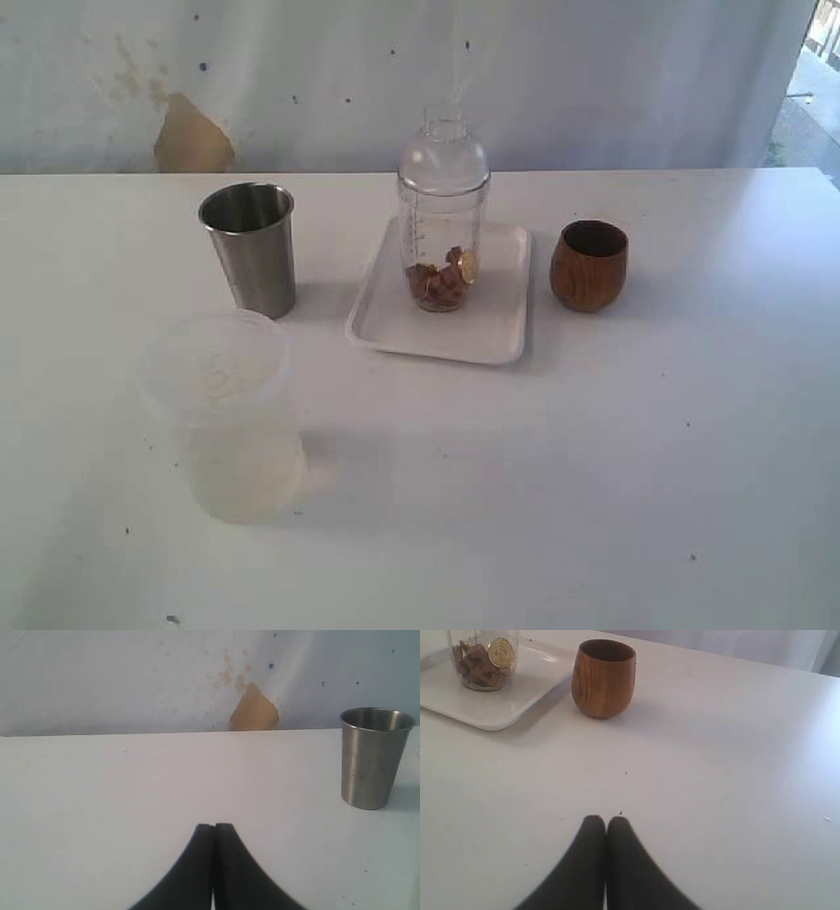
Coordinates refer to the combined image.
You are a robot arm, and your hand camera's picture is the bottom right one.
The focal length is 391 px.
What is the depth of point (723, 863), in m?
0.31
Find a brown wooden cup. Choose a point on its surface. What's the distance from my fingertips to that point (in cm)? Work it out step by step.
Where the fingertips would meet: at (607, 861), depth ≈ 12.0 cm
Brown wooden cup: at (603, 679), depth ≈ 42.3 cm
Forward = object depth − fingertip depth = 42.3 − 12.0 = 30.3 cm
Right of the fingertips ≈ 0.0 cm
Down from the fingertips ≈ -11.1 cm
Total distance = √(forward² + right² + down²) = √(30.3² + 0.0² + (-11.1)²) = 32.3 cm
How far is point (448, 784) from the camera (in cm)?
35.2
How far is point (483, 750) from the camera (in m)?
0.40
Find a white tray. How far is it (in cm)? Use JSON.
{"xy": [437, 685], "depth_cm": 49.4}
